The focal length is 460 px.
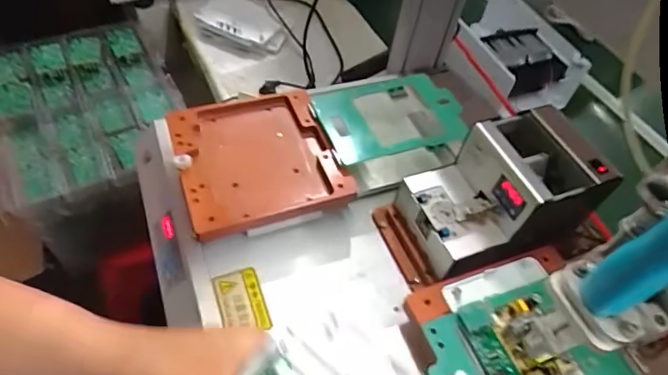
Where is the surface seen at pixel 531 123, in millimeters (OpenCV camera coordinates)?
(226, -73, 526)

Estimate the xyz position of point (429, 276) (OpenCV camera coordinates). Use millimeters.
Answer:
(113, 105, 543)

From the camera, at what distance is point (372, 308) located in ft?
1.77

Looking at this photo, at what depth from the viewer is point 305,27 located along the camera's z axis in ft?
2.88

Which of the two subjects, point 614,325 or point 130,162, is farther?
point 130,162

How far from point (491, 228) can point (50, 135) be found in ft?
2.82

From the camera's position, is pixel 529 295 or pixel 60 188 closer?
pixel 529 295

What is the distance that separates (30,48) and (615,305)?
115.3cm

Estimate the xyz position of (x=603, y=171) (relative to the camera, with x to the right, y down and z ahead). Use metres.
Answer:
(0.289, -0.017, 0.492)

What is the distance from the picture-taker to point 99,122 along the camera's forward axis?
947 mm

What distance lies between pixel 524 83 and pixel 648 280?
0.73 m

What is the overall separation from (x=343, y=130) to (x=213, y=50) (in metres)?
0.55

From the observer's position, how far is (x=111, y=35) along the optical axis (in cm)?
105.7

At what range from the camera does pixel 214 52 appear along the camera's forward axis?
102.0 cm

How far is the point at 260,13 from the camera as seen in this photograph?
1.03 metres

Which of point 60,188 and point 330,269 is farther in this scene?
point 60,188

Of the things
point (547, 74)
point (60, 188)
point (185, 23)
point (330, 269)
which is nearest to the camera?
point (330, 269)

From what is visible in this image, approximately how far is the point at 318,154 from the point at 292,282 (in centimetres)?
16.6

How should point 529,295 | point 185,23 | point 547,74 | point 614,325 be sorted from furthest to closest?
point 185,23
point 547,74
point 529,295
point 614,325

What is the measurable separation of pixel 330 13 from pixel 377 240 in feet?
1.79

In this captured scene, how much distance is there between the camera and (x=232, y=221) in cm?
52.4

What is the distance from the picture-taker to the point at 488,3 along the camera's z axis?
3.491ft

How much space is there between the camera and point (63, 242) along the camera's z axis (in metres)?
0.91
